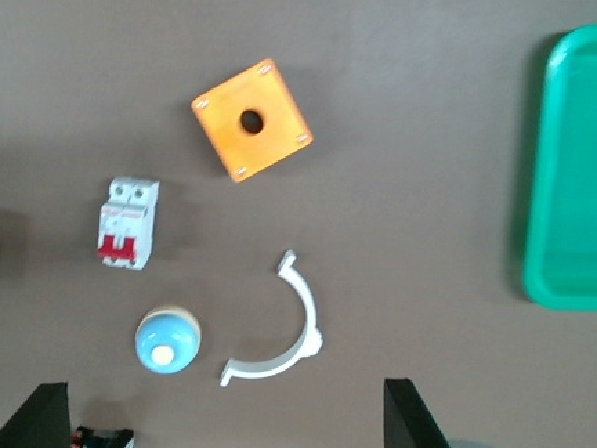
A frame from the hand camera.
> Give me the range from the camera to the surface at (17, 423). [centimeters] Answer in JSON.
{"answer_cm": 12.3}
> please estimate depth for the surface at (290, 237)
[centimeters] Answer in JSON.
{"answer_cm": 53.1}
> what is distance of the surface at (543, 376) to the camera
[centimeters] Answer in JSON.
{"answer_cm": 58.6}
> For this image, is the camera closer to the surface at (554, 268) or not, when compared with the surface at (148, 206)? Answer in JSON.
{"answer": false}
